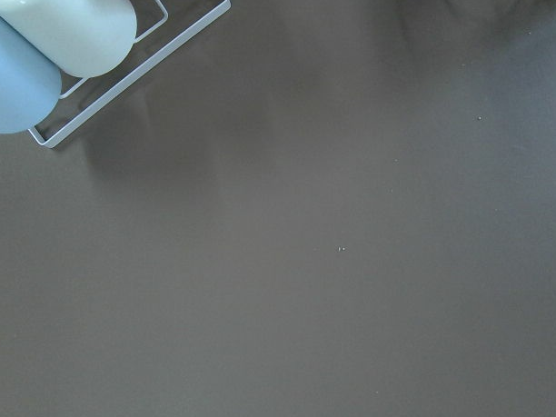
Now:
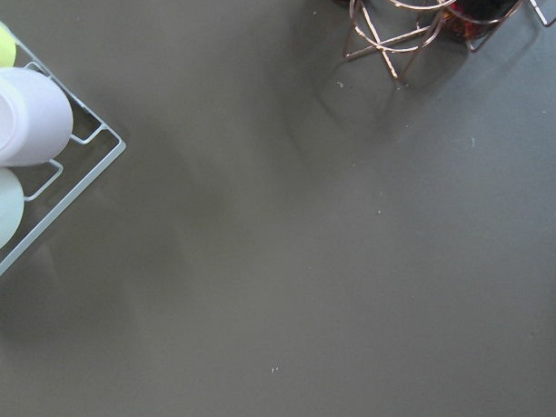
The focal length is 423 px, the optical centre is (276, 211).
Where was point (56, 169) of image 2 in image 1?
[161, 16]
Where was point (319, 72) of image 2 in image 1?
out of view
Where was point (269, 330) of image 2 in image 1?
[342, 212]
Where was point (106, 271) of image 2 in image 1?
[195, 126]
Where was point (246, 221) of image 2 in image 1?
[339, 102]
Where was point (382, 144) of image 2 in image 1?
[499, 47]
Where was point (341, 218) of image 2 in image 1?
[437, 116]
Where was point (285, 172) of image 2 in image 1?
[389, 59]
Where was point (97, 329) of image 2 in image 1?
[179, 178]
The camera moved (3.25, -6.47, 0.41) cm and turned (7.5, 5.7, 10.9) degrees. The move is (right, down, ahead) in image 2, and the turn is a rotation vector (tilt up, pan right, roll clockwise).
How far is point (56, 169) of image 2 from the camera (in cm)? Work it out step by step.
Match in image 1: (161, 16)
Lens distortion: small
Without the rotation = (161, 16) rotated by (-7.5, -5.7, -10.9) degrees = (91, 102)
Shift in y = 102 - 169 = -67 px
Pixels from centre = 102 - 211 = -109 px
Depth = (focal length * move down - pixels from centre * move ahead) / shift = (423 * (-6.47) - (-109) * 0.41) / (-67) = (-2736.81 - (-44.69)) / (-67) = -2692.12 / (-67) = 40.2 cm
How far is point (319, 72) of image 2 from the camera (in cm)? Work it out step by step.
Match in image 1: out of view, so can't triangulate
Depth by eye: about 43.9 cm
